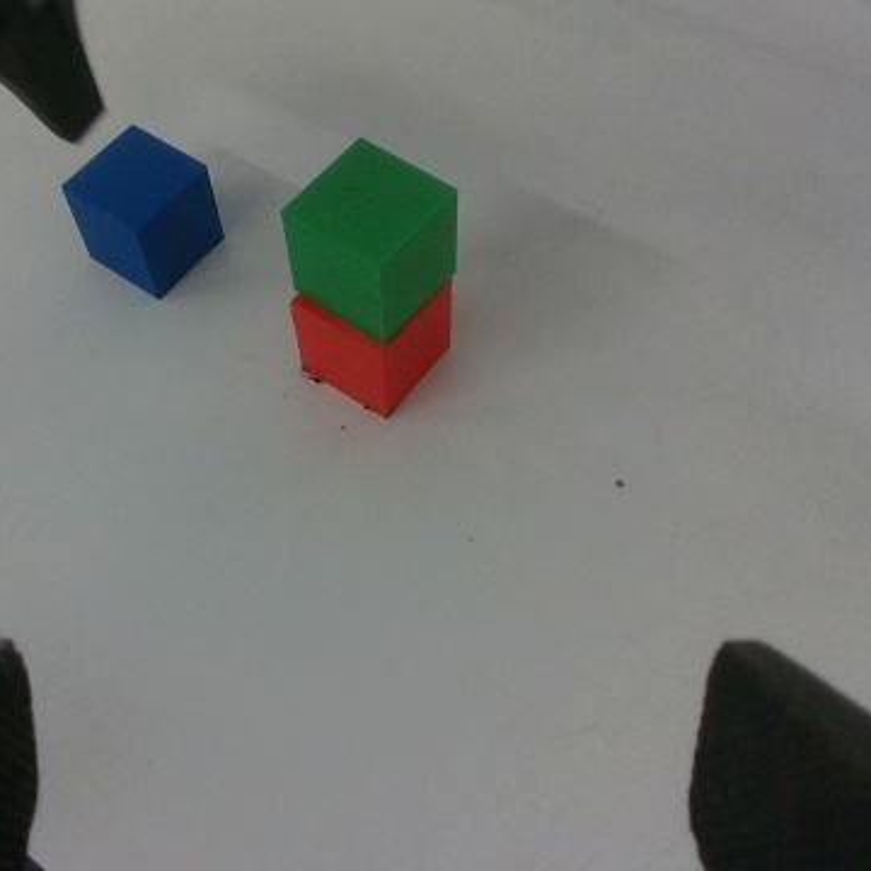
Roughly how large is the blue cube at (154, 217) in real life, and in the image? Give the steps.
Actual span: about 6.6 cm
Edges: (98, 158), (196, 261)
Apparent span = sqrt((196 - 98)^2 + (261 - 158)^2) = 142 px
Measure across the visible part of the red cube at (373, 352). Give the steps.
Actual span: about 6.6 cm
Edges: (301, 358), (448, 347)
Apparent span = sqrt((448 - 301)^2 + (358 - 347)^2) = 147 px
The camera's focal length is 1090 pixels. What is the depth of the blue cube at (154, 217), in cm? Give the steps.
Distance = focal length * actual span / apparent span = 1090 * 6.6 / 142 = 50.7 cm
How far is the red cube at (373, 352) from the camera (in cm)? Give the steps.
Distance = focal length * actual span / apparent span = 1090 * 6.6 / 147 = 48.9 cm
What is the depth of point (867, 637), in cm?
41.6
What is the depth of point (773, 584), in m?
0.43
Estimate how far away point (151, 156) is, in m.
0.52
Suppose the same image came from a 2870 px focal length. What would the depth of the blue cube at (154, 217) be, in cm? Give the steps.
Distance = focal length * actual span / apparent span = 2870 * 6.6 / 142 = 133.4 cm
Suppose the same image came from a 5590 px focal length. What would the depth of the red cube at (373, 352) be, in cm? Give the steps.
Distance = focal length * actual span / apparent span = 5590 * 6.6 / 147 = 251.0 cm
